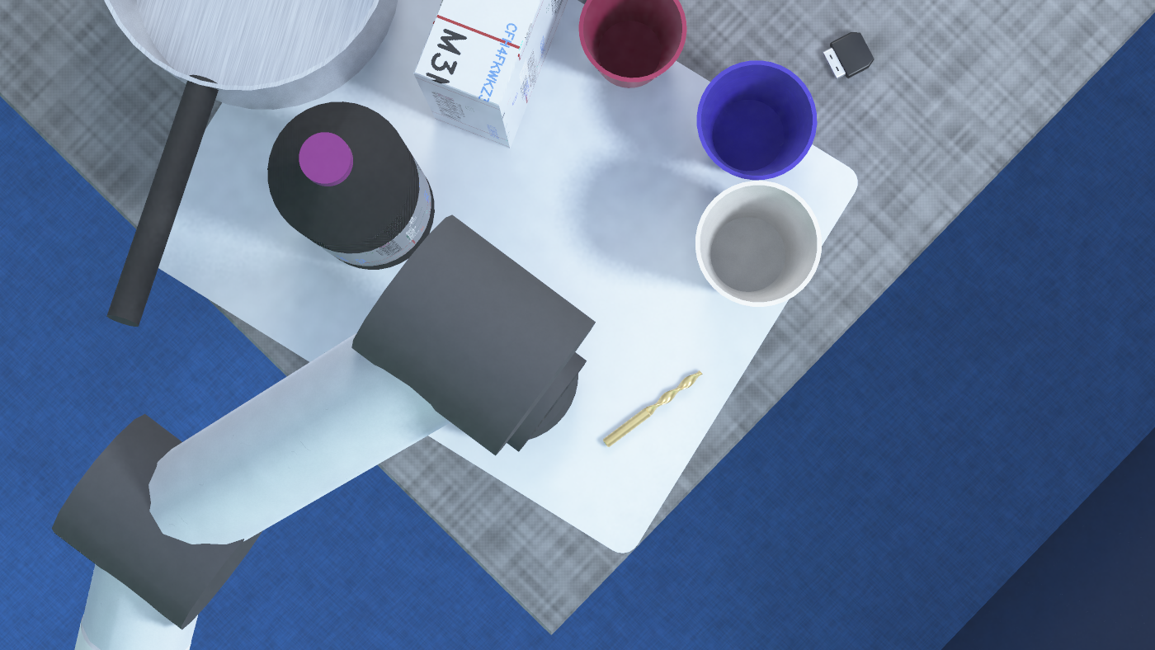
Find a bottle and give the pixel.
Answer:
(351, 186)

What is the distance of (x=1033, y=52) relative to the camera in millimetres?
1648

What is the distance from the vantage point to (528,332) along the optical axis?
0.991 meters

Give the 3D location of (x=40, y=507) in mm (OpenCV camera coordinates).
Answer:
(-542, 184, 2320)

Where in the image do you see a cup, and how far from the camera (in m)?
(756, 120), 1.642 m

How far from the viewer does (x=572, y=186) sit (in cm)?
164.4

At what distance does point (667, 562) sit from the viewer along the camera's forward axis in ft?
7.598

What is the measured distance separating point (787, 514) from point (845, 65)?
77.7 cm

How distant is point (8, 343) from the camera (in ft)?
7.634

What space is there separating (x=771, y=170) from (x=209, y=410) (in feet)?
2.993

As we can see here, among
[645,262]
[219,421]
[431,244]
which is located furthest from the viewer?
[645,262]

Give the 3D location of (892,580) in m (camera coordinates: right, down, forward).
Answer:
(0.317, 0.257, 2.315)

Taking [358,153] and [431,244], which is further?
[358,153]

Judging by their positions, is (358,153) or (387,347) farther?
(358,153)

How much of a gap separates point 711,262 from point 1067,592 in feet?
2.013

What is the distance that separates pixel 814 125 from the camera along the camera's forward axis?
5.119 ft

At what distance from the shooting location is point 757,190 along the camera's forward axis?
1556 millimetres

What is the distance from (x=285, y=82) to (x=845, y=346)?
3.077ft

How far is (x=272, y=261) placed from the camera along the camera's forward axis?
1.642 m
